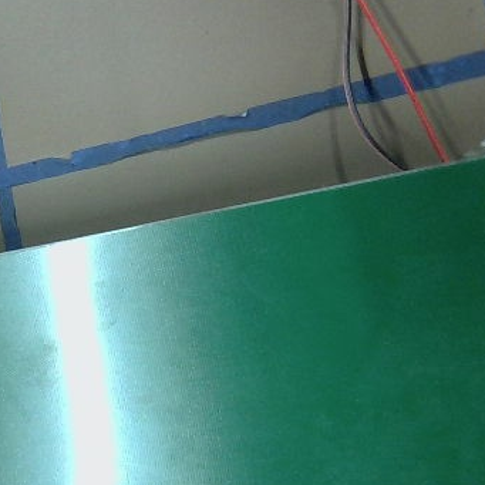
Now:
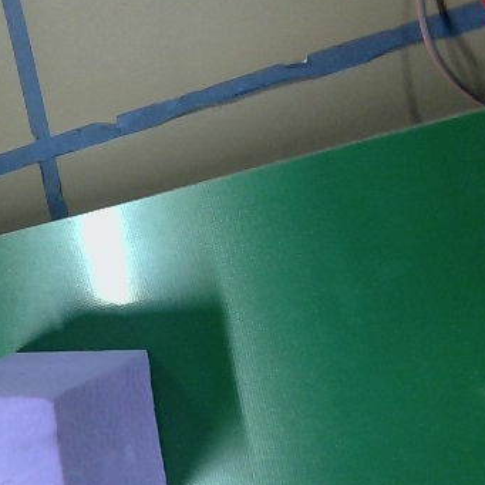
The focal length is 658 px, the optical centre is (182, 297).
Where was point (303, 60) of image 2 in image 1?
[243, 113]
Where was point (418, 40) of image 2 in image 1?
[344, 103]
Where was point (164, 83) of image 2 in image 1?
[116, 125]
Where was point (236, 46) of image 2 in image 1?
[183, 96]
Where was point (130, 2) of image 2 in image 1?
[87, 48]
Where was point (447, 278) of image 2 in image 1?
[354, 322]
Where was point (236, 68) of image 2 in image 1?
[183, 117]
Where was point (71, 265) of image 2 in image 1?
[22, 294]
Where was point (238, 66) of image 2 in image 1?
[184, 114]
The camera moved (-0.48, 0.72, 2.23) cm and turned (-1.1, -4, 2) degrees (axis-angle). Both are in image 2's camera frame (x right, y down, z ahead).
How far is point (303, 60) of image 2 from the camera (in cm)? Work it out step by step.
Match in image 1: (243, 113)
Lens distortion: small
Without the rotation = (243, 113) rotated by (1.1, 4, -2) degrees = (283, 95)
Disparity in y = 95 - 60 = 35 px
Pixels from centre = 95 - 297 = -202 px
Depth = (focal length * move down - pixels from centre * move ahead) / disparity = (658 * 0.72 - (-202) * 2.23) / 35 = (473.76 - (-450.46)) / 35 = 924.22 / 35 = 26.4 cm
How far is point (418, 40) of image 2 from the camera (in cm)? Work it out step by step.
Match in image 1: (344, 103)
Lens distortion: small
Without the rotation = (344, 103) rotated by (1.1, 4, -2) degrees = (387, 79)
Disparity in y = 79 - 40 = 39 px
Pixels from centre = 79 - 297 = -218 px
Depth = (focal length * move down - pixels from centre * move ahead) / disparity = (658 * 0.72 - (-218) * 2.23) / 39 = (473.76 - (-486.14)) / 39 = 959.9 / 39 = 24.6 cm
